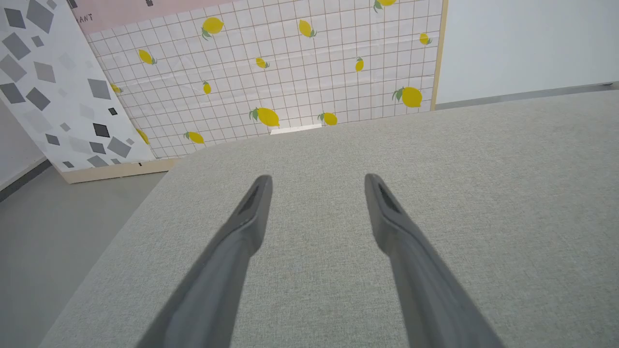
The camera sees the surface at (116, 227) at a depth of 0.862m.
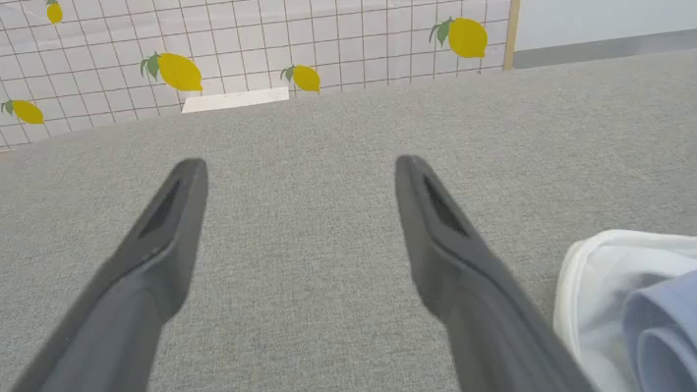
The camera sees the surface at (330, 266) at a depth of 0.285m.
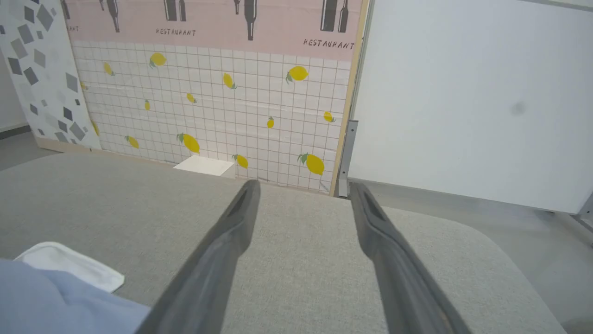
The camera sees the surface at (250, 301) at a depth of 0.252m.
